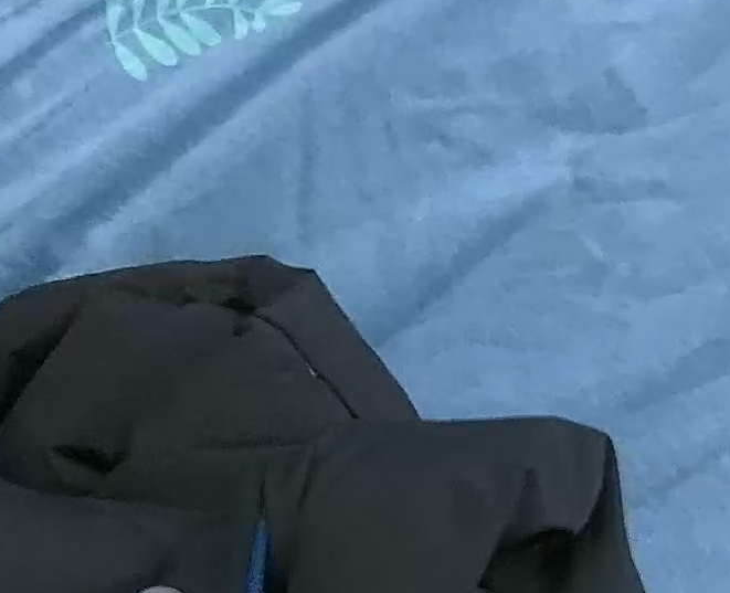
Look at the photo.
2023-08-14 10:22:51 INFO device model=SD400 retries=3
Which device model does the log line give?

The log line gives the model as SD400.

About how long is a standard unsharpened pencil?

About 19 centimetres

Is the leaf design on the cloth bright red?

No, the leaf design is a pale green.

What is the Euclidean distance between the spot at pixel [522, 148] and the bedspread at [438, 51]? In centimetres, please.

4.8

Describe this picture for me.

A dark piece of clothing lies on a creased blue fabric that has a light green leaf pattern near the top.

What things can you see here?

A dark garment with a hood and a wrinkled blue cloth with a pale leaf design.

